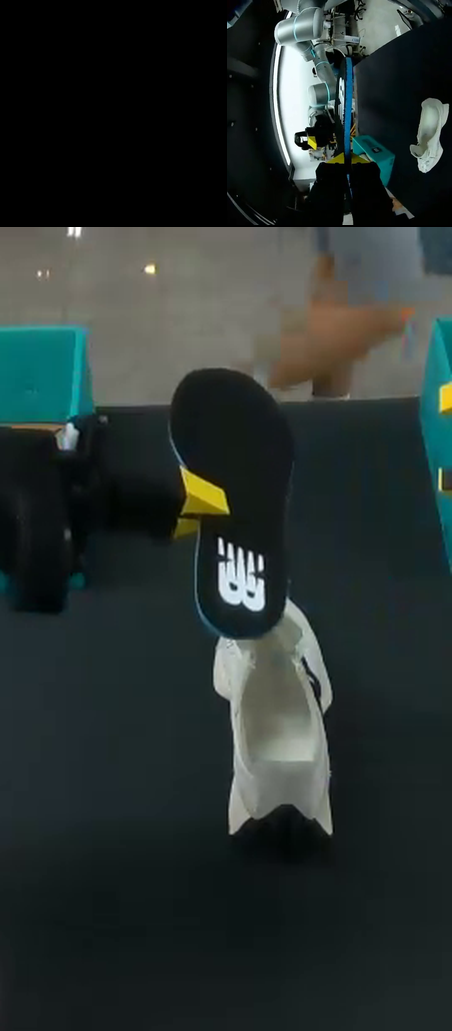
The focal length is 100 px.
> Point (376, 132) and point (386, 66): which of them is farther from the lens?
point (376, 132)
> Point (277, 85) and point (312, 154): which of them is farther from the lens?
point (312, 154)
> Give me the range from the camera to point (289, 175). A rough figure will do.
around 2.8 metres
> Depth to point (287, 61), please. A rough figure will do.
around 2.7 metres
